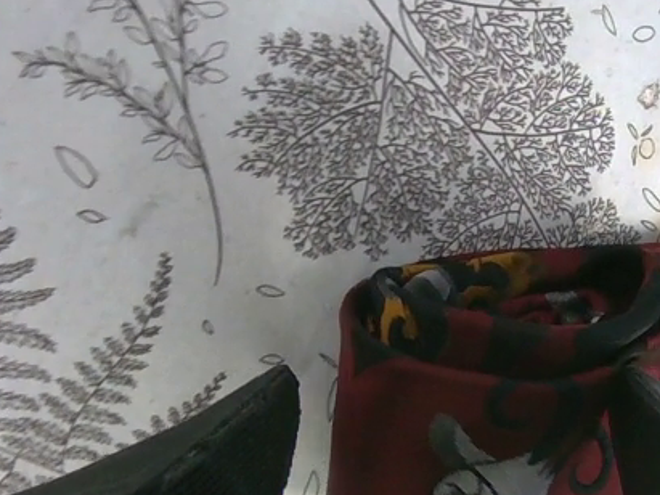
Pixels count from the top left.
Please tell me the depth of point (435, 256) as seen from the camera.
6.5 in.
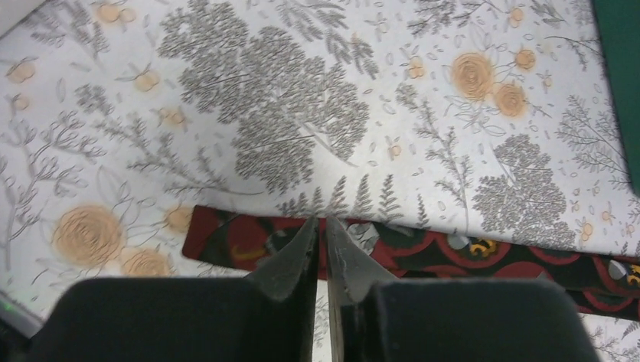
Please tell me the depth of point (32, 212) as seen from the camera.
7.9 in.
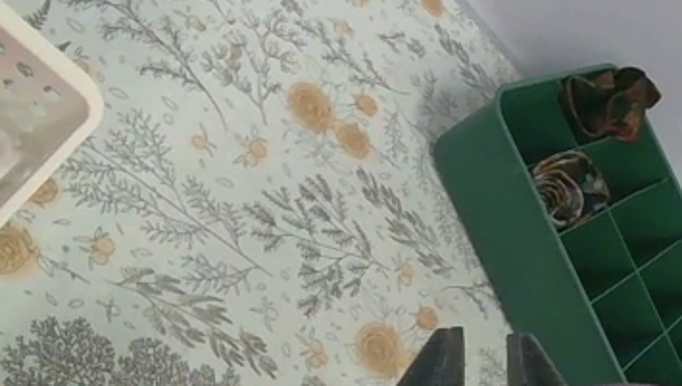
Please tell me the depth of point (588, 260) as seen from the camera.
28.0 in.
